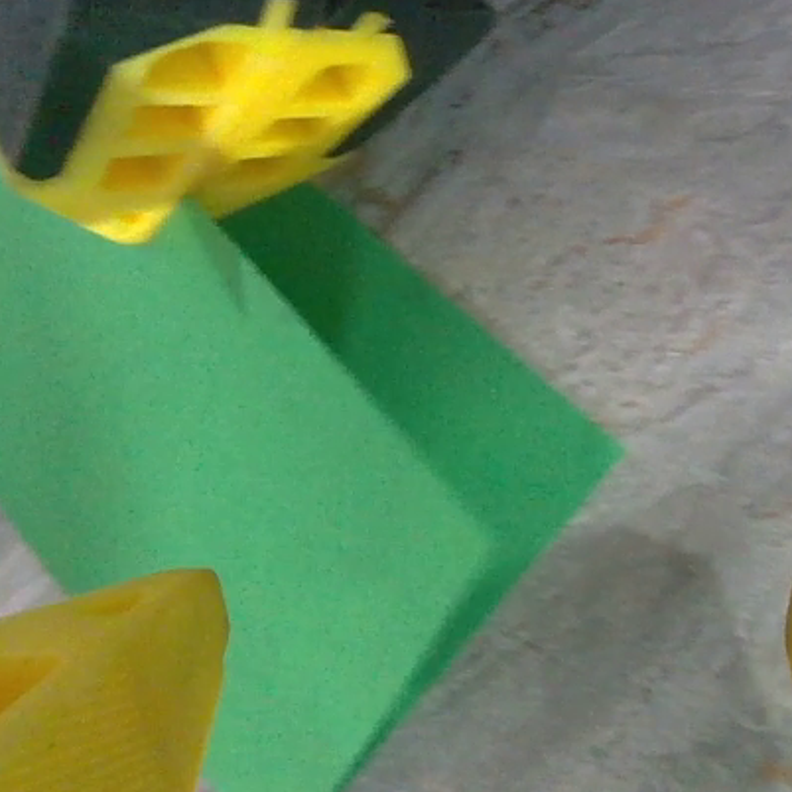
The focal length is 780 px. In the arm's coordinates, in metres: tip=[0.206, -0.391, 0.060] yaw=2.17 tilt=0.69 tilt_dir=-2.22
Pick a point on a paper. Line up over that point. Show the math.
Paper: at (148, 420)
Where the gripper would land: (563, 574)
Gap right in the picture ≈ -0.065 m
Gap up in the picture ≈ 0.026 m
Picture right, in the arm's axes = (cos(yaw), sin(yaw)) = (cos(2.17), sin(2.17)) = (-0.564, 0.826)
Picture up, in the arm's axes = (-sin(yaw), cos(yaw)) = (-0.826, -0.564)
Move = gap right × picture right + gap up × picture up = -0.065 × (-0.564, 0.826) + 0.026 × (-0.826, -0.564) = (0.015, -0.068) m
Target = tip + move = (0.206, -0.391) + (0.015, -0.068) = (0.221, -0.459) m
Length of the move = √(0.015² + (-0.068)²) = 0.070 m
Lined up before the move (within 0.02 m)? 0.070 ≥ 0.02, so no
